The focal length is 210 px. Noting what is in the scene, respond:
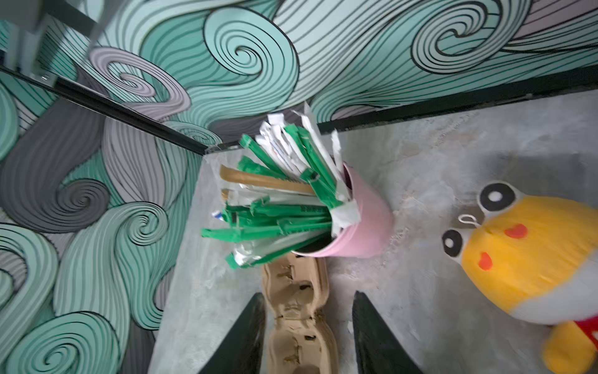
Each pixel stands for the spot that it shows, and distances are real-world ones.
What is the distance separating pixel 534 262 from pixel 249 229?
0.241 metres

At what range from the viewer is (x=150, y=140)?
0.622 m

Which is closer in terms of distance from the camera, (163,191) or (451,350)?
(451,350)

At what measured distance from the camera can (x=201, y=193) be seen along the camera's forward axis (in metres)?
0.645

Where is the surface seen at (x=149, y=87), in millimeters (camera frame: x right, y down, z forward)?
(-349, -199, 463)

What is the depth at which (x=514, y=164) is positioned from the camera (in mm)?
259

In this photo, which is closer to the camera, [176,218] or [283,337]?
[283,337]

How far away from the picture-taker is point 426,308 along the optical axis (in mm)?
271

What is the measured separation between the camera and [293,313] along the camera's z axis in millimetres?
300

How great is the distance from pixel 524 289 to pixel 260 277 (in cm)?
39.4

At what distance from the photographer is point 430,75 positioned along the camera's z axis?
31.7 cm

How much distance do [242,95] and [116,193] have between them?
43.8 centimetres

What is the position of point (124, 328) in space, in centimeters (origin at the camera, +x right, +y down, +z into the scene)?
(-49.4, 36.5, 56.6)

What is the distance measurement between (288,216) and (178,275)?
1.797ft

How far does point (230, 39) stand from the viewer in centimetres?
31.6

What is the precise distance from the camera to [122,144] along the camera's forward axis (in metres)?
0.569
